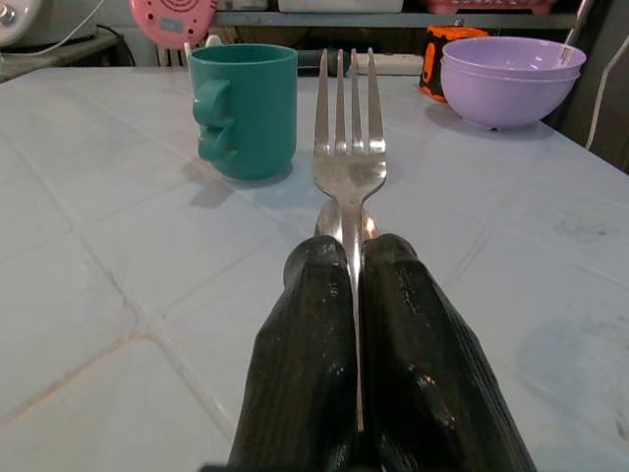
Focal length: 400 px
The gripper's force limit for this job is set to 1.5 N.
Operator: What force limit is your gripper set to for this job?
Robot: My gripper's force limit is set to 1.5 N.
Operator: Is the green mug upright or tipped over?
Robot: Upright.
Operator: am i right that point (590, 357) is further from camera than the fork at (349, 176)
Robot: Yes
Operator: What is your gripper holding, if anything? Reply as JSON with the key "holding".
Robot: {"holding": "fork"}
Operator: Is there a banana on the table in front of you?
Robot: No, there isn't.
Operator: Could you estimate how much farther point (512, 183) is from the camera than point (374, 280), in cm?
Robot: 25.8 centimetres
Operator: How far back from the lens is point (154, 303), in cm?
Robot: 20.6 centimetres
